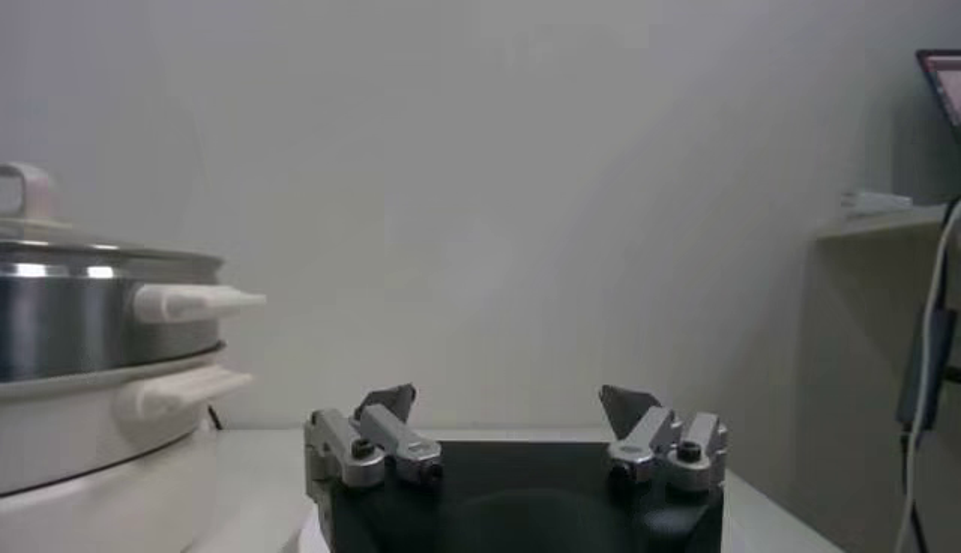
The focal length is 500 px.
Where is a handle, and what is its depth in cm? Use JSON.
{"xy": [165, 302], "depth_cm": 30.8}
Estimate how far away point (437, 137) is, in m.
0.689
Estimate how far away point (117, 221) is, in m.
0.679
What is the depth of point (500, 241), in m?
0.692
